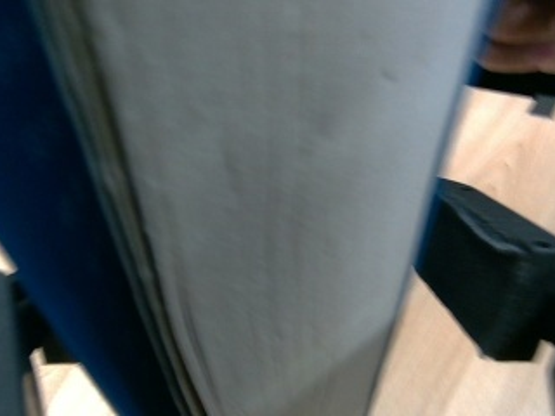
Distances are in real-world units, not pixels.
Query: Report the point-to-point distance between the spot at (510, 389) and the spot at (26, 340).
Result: It's about 21.8 centimetres.
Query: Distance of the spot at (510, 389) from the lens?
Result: I'd say 19.4 centimetres.
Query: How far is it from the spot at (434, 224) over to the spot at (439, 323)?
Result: Roughly 16.1 centimetres in a straight line.
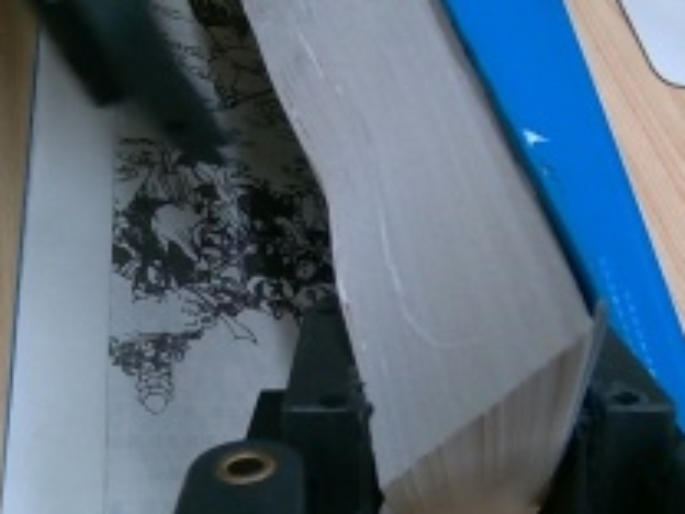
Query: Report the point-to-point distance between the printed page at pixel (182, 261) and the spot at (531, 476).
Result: It's about 11.8 centimetres.
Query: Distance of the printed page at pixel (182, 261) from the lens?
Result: I'd say 18.0 centimetres.
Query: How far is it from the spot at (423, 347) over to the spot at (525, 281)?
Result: Roughly 1.5 centimetres in a straight line.
